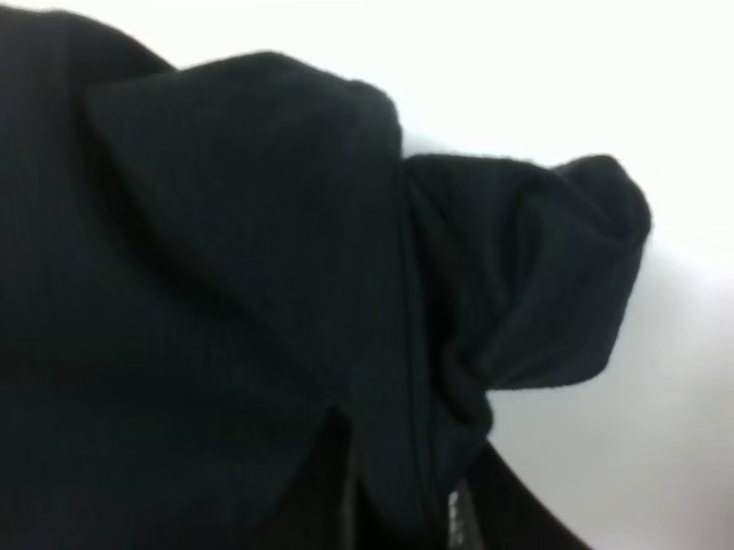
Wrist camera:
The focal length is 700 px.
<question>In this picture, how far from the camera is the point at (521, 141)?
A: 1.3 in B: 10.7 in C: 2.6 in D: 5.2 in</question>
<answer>B: 10.7 in</answer>
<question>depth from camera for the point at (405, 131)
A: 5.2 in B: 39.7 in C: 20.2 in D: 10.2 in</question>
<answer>D: 10.2 in</answer>
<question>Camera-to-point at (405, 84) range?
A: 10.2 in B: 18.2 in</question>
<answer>A: 10.2 in</answer>
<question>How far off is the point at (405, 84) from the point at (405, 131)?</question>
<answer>0.7 in</answer>
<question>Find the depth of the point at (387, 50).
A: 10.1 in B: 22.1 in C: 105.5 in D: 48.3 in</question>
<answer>A: 10.1 in</answer>
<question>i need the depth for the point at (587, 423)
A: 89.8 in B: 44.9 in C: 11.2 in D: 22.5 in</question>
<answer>C: 11.2 in</answer>
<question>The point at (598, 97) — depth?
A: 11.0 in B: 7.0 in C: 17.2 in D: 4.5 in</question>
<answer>A: 11.0 in</answer>
